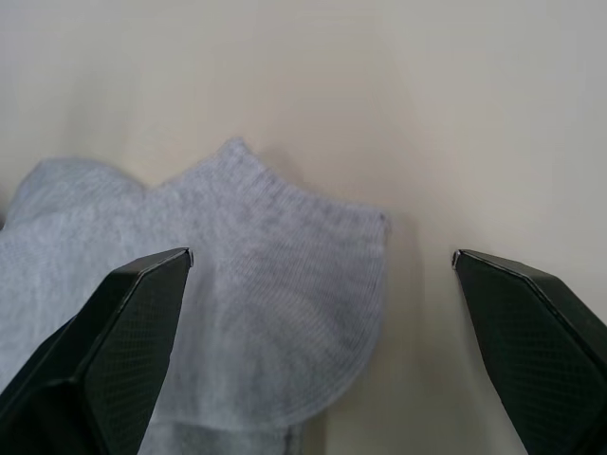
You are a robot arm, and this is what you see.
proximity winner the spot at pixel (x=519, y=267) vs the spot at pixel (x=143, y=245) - the spot at pixel (x=519, y=267)
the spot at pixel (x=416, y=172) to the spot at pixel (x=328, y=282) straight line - 43 mm
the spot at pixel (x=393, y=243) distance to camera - 107 mm
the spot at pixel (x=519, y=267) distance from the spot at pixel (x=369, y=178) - 50 mm
